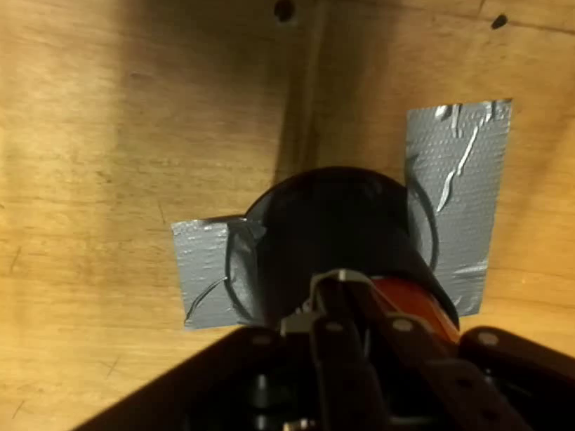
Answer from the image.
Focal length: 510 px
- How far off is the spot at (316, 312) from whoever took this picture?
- around 14.1 centimetres
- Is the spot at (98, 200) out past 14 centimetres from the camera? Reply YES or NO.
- YES
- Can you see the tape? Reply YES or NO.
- YES
